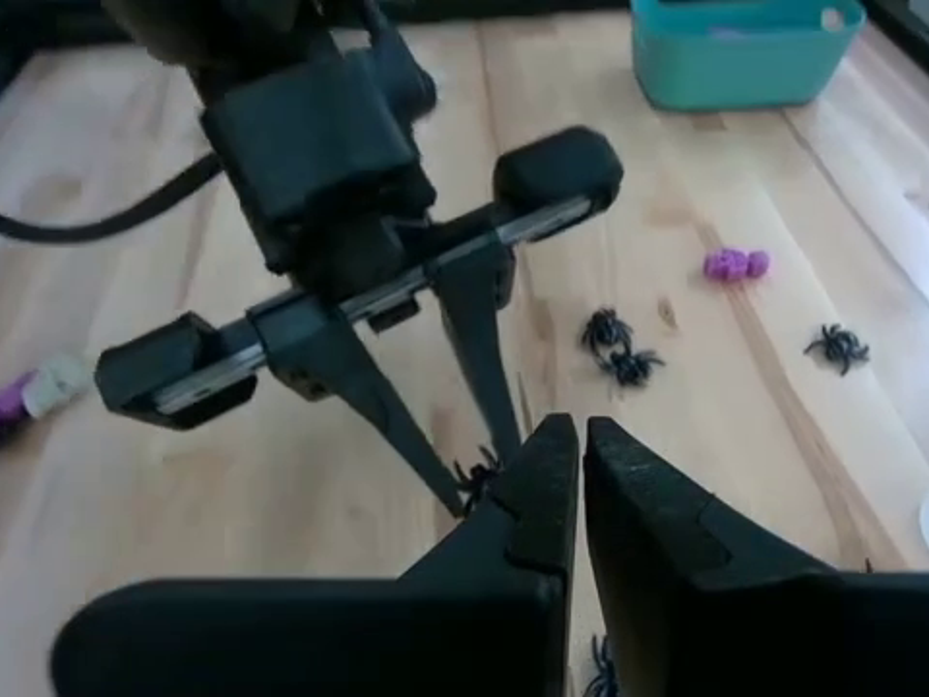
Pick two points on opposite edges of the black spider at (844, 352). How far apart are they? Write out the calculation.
Actual size ≈ 2.2 cm
Opposite edges: (820, 337), (859, 361)
Apparent size = √((859 − 820)² + (361 − 337)²) = 46 px
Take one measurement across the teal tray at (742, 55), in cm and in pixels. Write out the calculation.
Actual size ≈ 14.3 cm
Opposite edges: (633, 55), (842, 55)
Apparent size = 842 − 633 = 209 px
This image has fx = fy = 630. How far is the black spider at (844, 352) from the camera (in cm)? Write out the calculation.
Depth = focal length × actual size ÷ apparent size = 630 × 2.2 ÷ 46 = 30.1 cm
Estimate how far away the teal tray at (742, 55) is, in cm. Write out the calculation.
Depth = focal length × actual size ÷ apparent size = 630 × 14.3 ÷ 209 = 43.1 cm
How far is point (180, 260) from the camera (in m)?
0.363
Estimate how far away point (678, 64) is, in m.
0.425
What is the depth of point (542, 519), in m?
0.069
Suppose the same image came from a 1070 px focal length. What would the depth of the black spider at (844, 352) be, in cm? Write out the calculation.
Depth = focal length × actual size ÷ apparent size = 1070 × 2.2 ÷ 46 = 51.2 cm
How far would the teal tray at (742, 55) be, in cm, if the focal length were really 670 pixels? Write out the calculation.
Depth = focal length × actual size ÷ apparent size = 670 × 14.3 ÷ 209 = 45.8 cm
